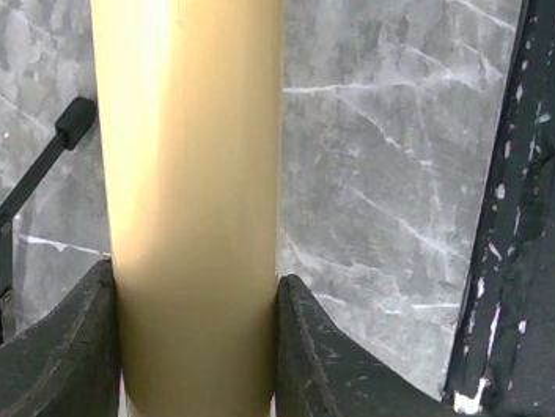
From the look of it, the spot at pixel <458, 403> is 273 millimetres from the camera.
The camera depth at the spot at pixel <304, 96> is 278 millimetres.
The 3D distance between the spot at pixel <308, 32> and the spot at pixel <458, 403> comes to 160 millimetres.
From the spot at pixel <139, 158> to the spot at pixel <551, 206> it is 198 millimetres.
